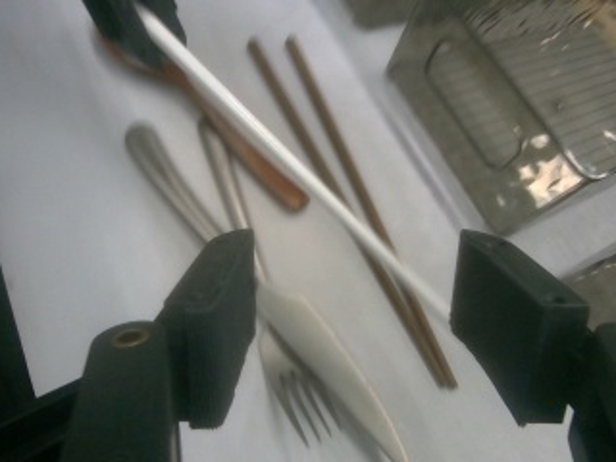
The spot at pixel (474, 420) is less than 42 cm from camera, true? Yes.
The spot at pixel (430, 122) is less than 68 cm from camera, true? Yes.
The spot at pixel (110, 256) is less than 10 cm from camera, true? No.
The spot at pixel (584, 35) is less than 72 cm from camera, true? Yes.
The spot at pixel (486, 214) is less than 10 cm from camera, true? No.
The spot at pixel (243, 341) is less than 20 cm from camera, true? Yes.
